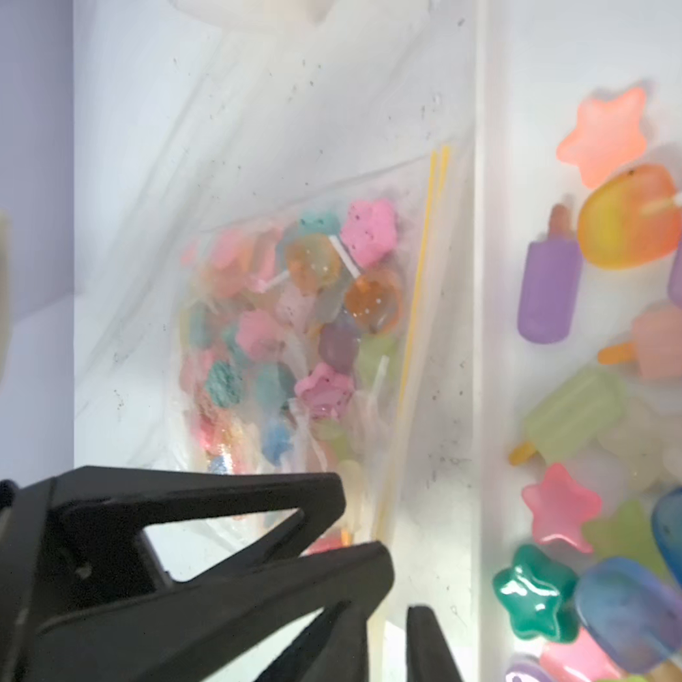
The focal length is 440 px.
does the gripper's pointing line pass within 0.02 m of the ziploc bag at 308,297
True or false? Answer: False
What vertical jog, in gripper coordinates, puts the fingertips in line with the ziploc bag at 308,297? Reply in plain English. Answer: The up/down move of the end effector in its own frame that lines it up with the ziploc bag at 308,297 is 3.2 cm up.
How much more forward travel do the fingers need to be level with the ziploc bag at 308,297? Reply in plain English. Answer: Ignoring sideways offset, the ziploc bag at 308,297 is ahead of the fingertips along the approach axis by 12.7 cm.
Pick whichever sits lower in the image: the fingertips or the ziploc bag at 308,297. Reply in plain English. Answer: In the image, the fingertips appear lower than the ziploc bag at 308,297.
